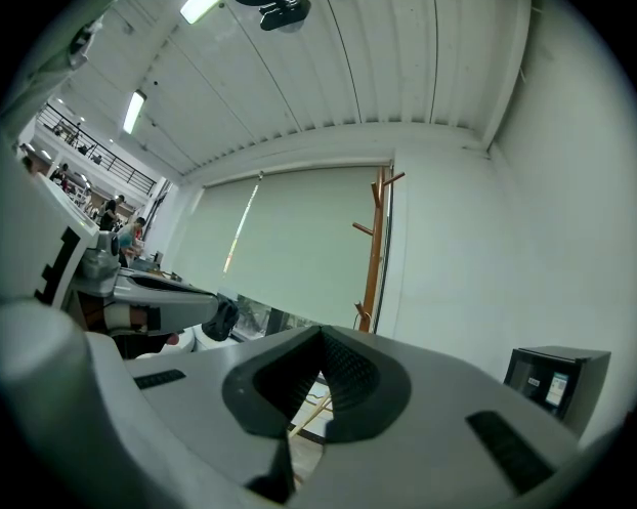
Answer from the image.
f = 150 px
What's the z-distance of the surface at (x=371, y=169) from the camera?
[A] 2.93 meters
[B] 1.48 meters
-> [B] 1.48 meters
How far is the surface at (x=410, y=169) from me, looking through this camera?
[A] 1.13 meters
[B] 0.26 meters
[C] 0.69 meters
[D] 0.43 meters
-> [A] 1.13 meters
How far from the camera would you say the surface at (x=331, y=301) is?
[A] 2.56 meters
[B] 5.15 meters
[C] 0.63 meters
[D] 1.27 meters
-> [D] 1.27 meters
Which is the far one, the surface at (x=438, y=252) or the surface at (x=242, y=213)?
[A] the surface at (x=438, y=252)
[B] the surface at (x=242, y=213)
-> [B] the surface at (x=242, y=213)
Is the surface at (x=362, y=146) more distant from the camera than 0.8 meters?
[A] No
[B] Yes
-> [B] Yes
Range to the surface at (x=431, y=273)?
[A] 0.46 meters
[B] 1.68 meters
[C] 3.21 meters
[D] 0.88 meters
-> [D] 0.88 meters
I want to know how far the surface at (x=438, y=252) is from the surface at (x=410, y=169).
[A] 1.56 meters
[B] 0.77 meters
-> [B] 0.77 meters
